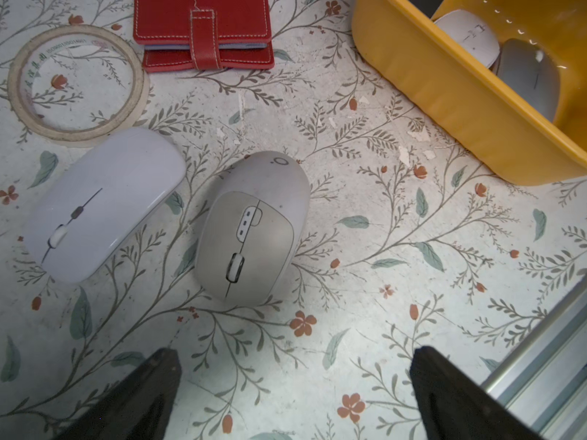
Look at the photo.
depth to pixel <46, 390> = 16 cm
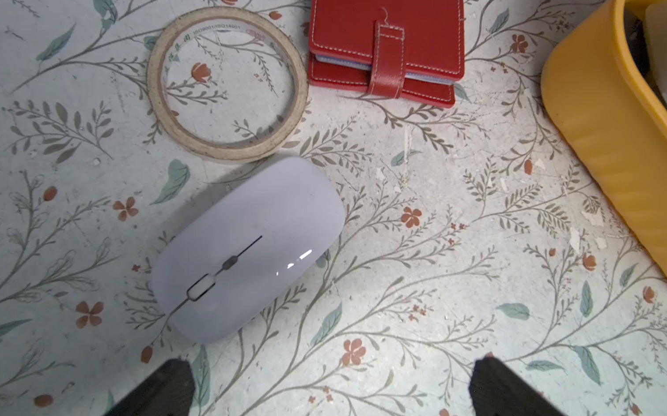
depth to pixel <256, 221> = 16 cm
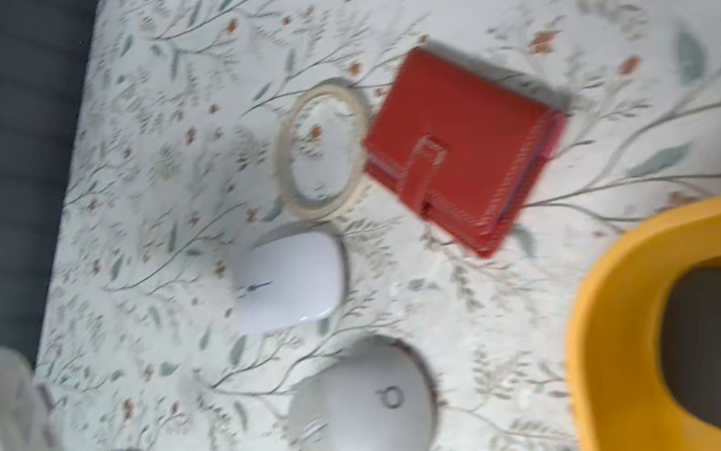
depth to pixel <0, 401> = 23 cm
